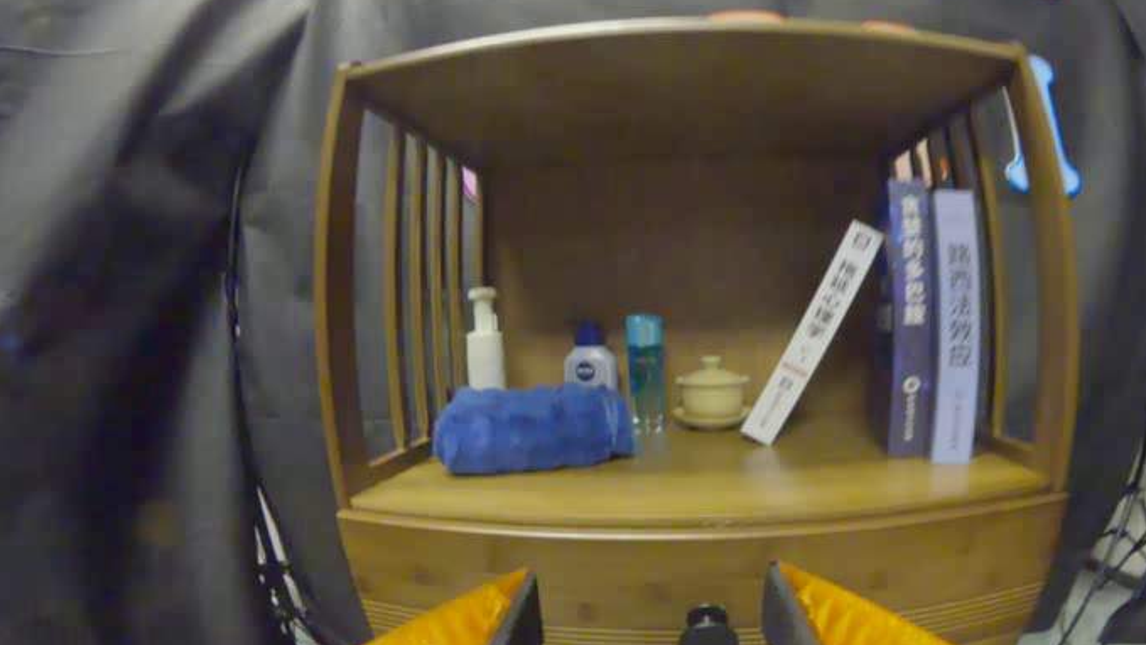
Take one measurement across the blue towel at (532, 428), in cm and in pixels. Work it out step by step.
Real size ≈ 16.8 cm
Edge pixels: (434, 433), (631, 425)
Size in the image = √((631 - 434)² + (433 - 425)²) = 197 px
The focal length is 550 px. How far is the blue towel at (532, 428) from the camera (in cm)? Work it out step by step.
Distance from the camera = focal length · real size / size in the image = 550 · 16.8 / 197 = 46.9 cm
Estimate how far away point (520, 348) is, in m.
0.685
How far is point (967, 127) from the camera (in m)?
0.419
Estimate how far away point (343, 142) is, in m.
0.347
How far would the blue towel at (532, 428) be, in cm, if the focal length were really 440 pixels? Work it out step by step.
Distance from the camera = focal length · real size / size in the image = 440 · 16.8 / 197 = 37.5 cm
